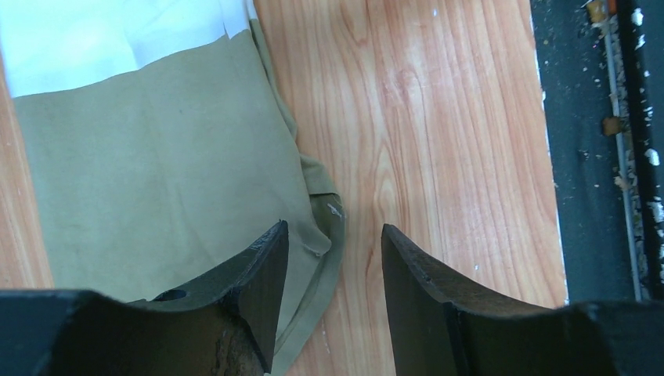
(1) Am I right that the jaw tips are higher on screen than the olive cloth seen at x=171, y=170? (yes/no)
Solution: no
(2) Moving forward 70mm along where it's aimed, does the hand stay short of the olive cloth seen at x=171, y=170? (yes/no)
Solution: no
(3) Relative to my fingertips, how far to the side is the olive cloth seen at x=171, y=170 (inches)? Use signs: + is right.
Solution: -3.4
